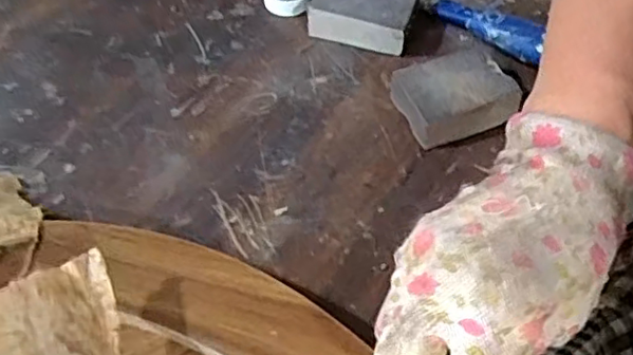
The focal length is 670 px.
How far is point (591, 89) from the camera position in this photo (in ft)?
0.926

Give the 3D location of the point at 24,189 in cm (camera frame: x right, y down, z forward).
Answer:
(-16.0, 0.6, 39.3)

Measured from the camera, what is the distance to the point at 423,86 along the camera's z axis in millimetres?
408

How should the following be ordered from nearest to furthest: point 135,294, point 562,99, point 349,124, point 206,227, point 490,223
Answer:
point 490,223, point 562,99, point 135,294, point 206,227, point 349,124

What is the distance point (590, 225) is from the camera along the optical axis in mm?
249

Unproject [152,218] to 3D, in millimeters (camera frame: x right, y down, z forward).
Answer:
(-88, 22, 381)

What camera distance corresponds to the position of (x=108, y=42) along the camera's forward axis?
0.470 metres

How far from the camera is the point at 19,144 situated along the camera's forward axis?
414mm

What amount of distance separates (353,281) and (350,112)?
0.122 m

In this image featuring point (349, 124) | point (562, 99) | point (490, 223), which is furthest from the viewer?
point (349, 124)

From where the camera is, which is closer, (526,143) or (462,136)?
(526,143)

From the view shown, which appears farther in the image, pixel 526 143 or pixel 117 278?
pixel 117 278

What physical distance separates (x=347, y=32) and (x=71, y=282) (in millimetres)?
251

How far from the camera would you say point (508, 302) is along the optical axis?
23.2 centimetres

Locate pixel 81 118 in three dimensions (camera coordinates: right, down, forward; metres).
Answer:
(-0.141, -0.036, 0.425)

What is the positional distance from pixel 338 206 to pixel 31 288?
165 mm

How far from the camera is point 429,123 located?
394 mm

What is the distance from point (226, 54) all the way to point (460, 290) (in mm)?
278

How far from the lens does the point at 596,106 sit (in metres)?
0.278

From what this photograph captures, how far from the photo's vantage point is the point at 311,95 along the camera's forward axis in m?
0.438

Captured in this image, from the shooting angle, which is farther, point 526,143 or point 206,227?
point 206,227

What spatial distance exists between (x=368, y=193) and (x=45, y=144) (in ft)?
0.629

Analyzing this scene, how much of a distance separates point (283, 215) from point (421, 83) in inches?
4.60
